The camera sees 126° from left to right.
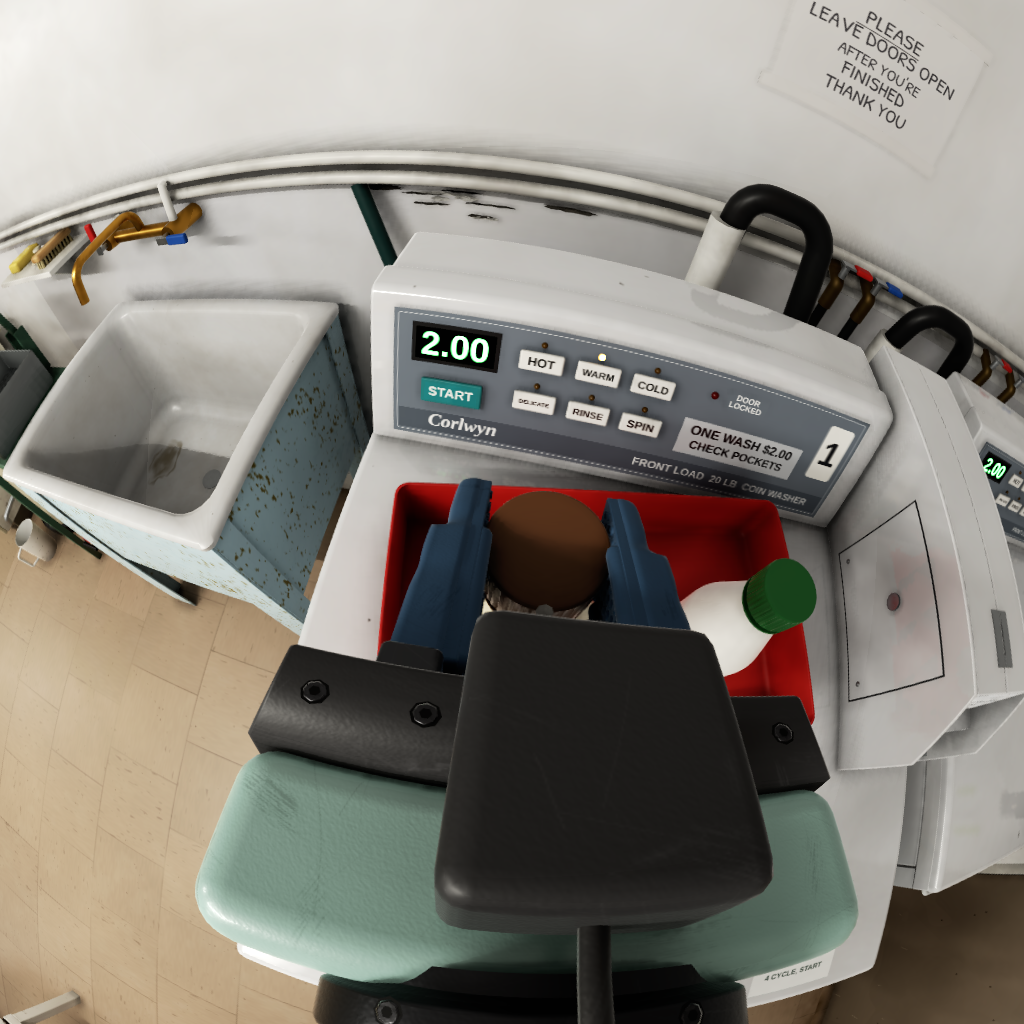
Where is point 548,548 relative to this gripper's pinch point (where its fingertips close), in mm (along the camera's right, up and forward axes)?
(0, -6, -27)

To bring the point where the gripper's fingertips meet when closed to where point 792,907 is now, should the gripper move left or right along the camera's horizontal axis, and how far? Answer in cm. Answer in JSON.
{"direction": "right", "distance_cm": 2.7}

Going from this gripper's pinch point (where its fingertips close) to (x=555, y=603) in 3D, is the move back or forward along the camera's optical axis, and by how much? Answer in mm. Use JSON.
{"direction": "back", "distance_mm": 34}

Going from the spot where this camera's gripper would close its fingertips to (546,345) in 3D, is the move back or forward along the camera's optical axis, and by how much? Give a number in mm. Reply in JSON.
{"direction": "forward", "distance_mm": 232}

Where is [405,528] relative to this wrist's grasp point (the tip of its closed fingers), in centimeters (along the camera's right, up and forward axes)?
(-11.0, -1.1, 26.9)

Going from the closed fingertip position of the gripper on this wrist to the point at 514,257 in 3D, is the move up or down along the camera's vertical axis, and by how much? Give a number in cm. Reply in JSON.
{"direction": "up", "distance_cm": 25.6}

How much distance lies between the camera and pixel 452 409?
0.450 metres

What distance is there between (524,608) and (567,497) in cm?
3.6

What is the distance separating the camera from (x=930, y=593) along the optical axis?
0.967 ft

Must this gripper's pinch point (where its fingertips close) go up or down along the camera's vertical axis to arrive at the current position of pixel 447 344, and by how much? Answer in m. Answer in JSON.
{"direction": "up", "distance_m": 0.156}

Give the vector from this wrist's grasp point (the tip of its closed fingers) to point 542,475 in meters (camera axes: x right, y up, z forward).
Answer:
(0.021, 0.042, 0.324)

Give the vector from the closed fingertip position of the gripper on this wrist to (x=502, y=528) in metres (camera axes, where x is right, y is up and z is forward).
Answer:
(-0.013, -0.001, -0.025)

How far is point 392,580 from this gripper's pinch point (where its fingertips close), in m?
0.239

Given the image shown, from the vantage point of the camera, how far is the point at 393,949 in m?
0.034

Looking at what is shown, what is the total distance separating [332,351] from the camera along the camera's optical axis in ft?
2.659

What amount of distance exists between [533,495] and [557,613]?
0.036 meters

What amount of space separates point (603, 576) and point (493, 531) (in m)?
0.034

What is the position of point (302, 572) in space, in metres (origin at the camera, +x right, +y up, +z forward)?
(-0.434, -0.125, 0.892)

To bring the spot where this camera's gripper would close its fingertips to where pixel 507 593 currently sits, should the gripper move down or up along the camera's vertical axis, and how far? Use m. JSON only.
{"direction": "down", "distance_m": 0.018}

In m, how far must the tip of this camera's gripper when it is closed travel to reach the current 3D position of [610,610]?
0.044
